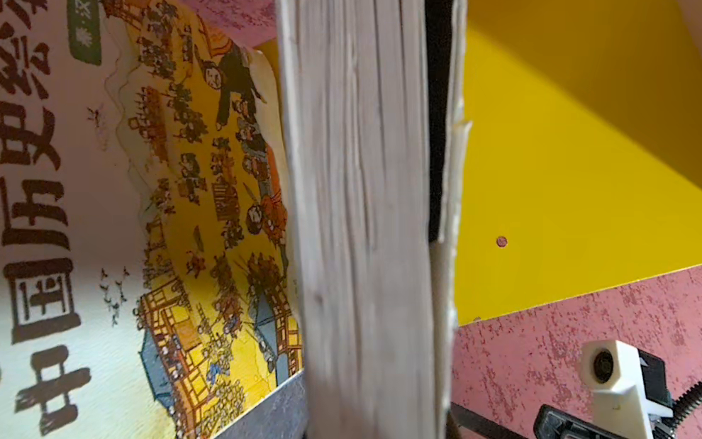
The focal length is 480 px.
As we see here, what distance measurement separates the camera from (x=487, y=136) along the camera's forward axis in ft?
0.894

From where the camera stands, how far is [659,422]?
32.4 centimetres

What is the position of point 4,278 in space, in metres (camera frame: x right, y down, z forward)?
(-0.095, 0.014, 0.143)

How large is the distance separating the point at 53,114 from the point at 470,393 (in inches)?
24.40

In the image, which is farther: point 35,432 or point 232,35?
point 232,35

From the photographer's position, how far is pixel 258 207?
275mm

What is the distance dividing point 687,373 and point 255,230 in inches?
22.67

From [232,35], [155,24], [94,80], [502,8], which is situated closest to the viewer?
[94,80]

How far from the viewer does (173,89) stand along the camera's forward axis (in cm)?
22.5

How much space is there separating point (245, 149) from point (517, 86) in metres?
0.160

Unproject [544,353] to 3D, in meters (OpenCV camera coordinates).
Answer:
(0.253, 0.157, 0.637)

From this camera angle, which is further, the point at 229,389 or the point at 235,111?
the point at 235,111

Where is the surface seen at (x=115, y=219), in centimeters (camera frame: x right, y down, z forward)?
(-8.5, -0.2, 18.3)

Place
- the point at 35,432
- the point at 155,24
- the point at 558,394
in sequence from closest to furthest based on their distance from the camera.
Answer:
the point at 35,432
the point at 155,24
the point at 558,394

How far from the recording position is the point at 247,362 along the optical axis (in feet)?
0.779

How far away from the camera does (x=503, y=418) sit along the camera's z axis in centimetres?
65.7

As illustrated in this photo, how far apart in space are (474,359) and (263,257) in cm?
47.5

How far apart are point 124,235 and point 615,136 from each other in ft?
0.791

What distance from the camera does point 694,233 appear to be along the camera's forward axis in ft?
0.785

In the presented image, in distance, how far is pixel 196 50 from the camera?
24.4 centimetres

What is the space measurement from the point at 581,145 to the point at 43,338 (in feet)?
0.821

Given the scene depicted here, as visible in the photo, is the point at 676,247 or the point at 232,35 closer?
the point at 676,247

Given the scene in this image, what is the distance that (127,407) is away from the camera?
0.566 feet
